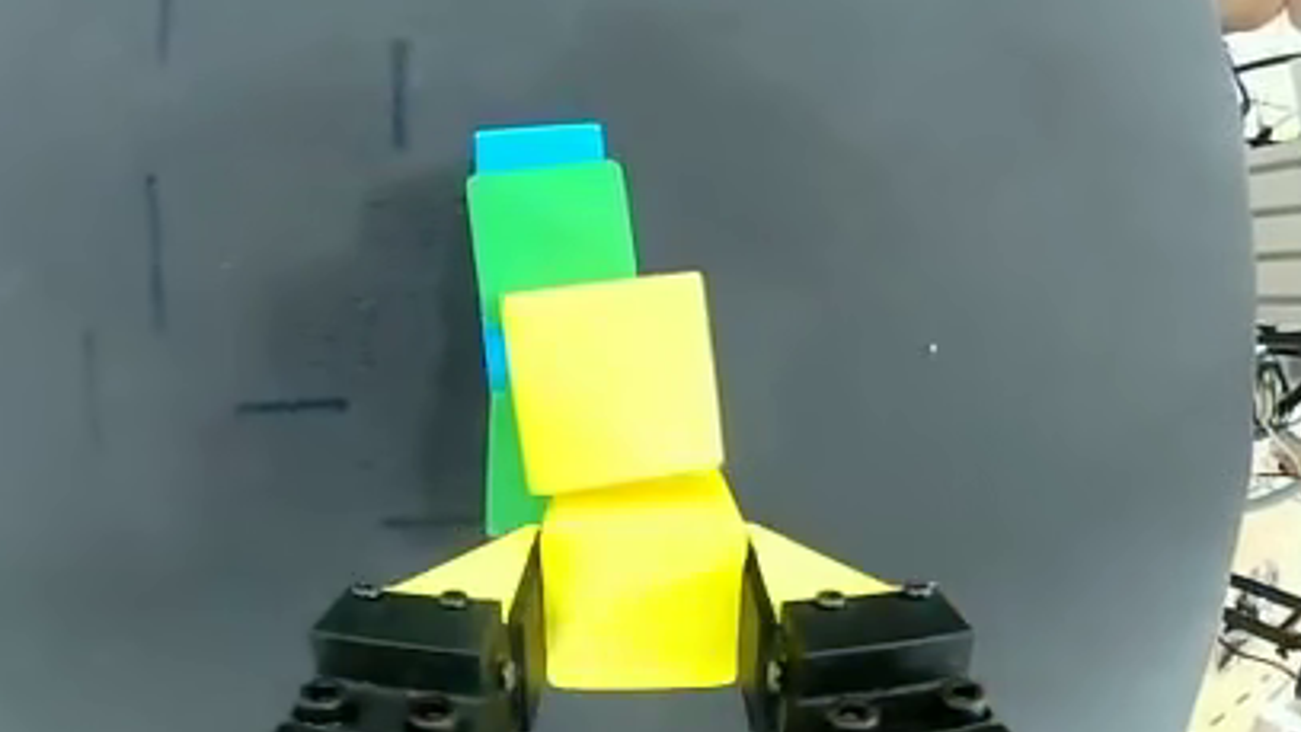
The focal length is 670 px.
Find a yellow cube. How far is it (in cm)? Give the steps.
Location: (612, 359)
Opposite edges: (512, 396), (711, 369)
Span in pixels = √((711 - 512)² + (396 - 369)²) = 201 px
Actual span ≈ 3.0 cm
Distance = focal length × actual span / span in pixels = 670 × 3.0 / 201 = 10.0 cm
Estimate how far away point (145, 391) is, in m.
0.17
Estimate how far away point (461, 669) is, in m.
0.07
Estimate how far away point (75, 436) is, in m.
0.16
